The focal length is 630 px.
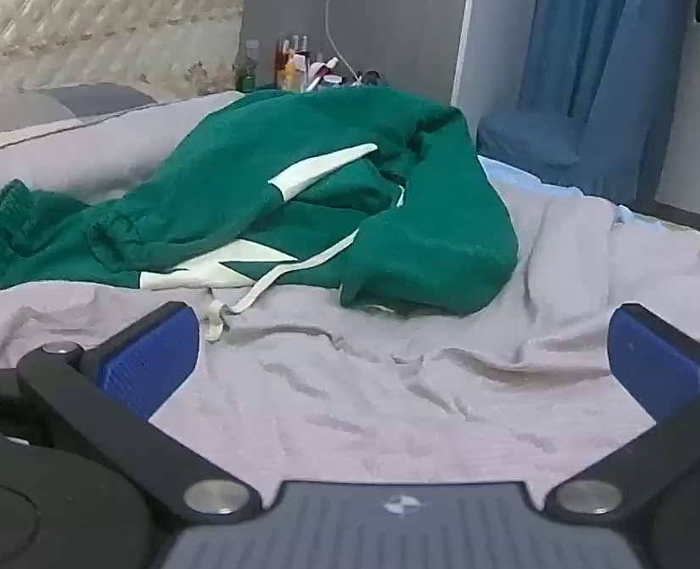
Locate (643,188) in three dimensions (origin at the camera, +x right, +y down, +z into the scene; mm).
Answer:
(1089, -329, 2150)

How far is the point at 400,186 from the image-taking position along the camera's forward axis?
0.866 m

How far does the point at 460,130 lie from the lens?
1000 mm

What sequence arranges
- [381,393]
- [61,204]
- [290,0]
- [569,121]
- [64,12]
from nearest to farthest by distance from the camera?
[381,393] < [61,204] < [64,12] < [290,0] < [569,121]

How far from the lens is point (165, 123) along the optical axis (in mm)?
891

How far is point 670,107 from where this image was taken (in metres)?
2.043

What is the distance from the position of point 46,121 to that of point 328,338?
1.915 feet

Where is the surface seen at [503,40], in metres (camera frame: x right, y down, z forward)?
(0.491, -0.776, 1.865)

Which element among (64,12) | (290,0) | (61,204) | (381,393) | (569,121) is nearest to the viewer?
(381,393)

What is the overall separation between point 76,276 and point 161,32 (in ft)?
2.453

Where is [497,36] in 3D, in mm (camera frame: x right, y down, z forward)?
(458, -765, 1813)

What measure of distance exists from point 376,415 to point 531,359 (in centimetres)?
17.0

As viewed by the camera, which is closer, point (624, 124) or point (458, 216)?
point (458, 216)

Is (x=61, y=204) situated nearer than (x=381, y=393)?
No

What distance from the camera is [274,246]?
769 millimetres

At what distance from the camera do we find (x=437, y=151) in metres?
0.947

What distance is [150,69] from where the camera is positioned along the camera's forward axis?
4.071 ft

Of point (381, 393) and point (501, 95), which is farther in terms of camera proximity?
point (501, 95)

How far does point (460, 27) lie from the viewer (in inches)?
62.42

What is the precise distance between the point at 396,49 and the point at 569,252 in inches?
44.89

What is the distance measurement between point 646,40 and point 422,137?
3.178ft

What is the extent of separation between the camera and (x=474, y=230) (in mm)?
787

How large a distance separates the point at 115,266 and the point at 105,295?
0.350 ft
